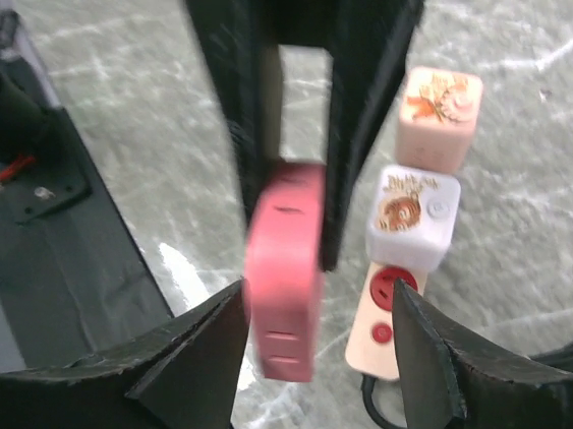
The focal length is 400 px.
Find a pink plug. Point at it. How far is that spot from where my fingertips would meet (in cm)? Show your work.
Where the fingertips would meet: pixel (318, 291), depth ~ 14.9 cm
Pink plug: pixel (283, 277), depth ~ 9.7 cm
Forward = object depth - fingertip depth = 9.7 - 14.9 = -5.2 cm
Right of the fingertips ~ -0.7 cm
Down from the fingertips ~ -1.0 cm
Straight-line distance = sqrt(forward**2 + right**2 + down**2) = sqrt((-5.2)**2 + (-0.7)**2 + (-1.0)**2) = 5.3 cm
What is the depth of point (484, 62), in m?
0.420
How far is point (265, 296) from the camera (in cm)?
9.8
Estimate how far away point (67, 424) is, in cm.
5.4
